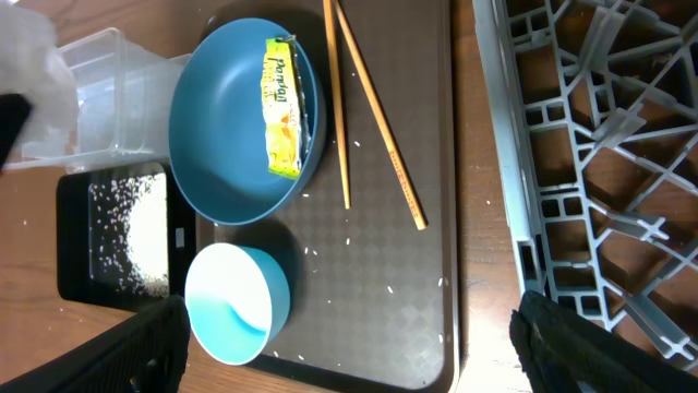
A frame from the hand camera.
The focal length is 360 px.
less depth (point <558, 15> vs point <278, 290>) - Point <558, 15>
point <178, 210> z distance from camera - 0.417 m
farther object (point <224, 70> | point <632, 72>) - Point <224, 70>
